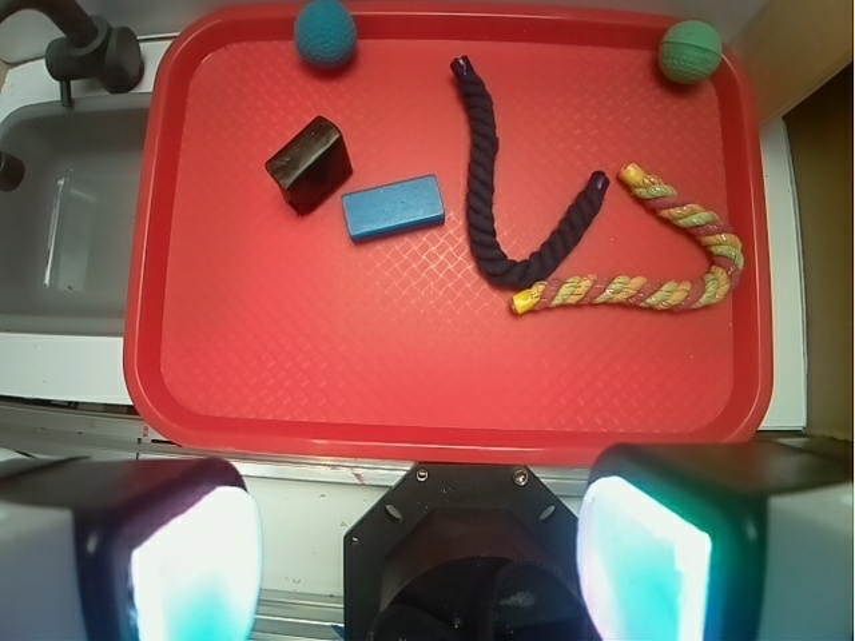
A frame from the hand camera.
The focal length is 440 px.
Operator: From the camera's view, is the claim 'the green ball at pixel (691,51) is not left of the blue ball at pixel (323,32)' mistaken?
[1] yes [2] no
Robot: 2
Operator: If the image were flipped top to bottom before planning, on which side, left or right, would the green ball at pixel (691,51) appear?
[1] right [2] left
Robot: 1
